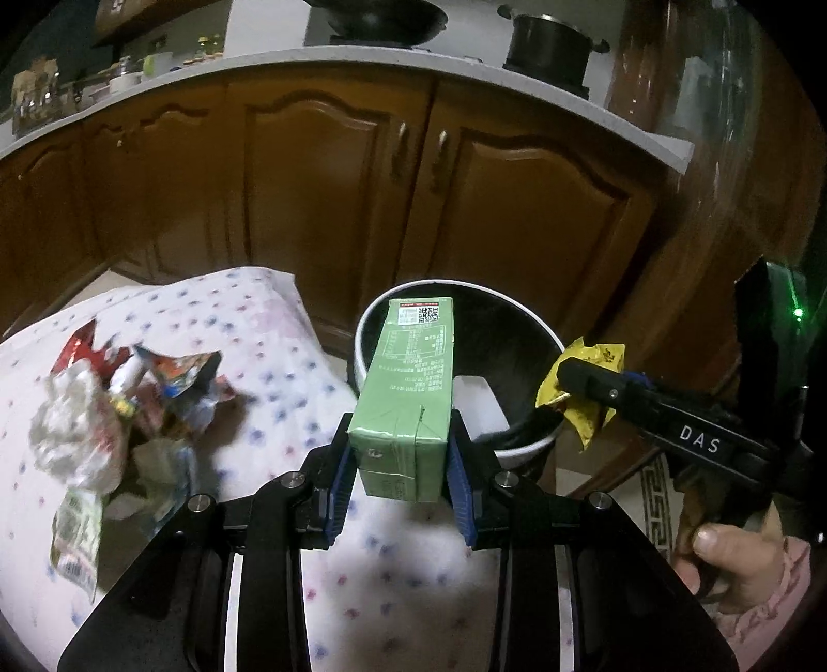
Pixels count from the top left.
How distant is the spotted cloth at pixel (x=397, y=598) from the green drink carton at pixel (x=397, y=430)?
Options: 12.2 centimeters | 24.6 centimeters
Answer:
12.2 centimeters
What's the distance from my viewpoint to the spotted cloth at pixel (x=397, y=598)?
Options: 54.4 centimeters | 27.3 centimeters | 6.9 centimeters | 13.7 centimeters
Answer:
13.7 centimeters
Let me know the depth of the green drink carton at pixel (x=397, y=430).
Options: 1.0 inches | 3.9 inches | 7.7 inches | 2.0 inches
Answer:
3.9 inches
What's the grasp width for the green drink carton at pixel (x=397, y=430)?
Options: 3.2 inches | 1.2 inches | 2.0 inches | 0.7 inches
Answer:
1.2 inches
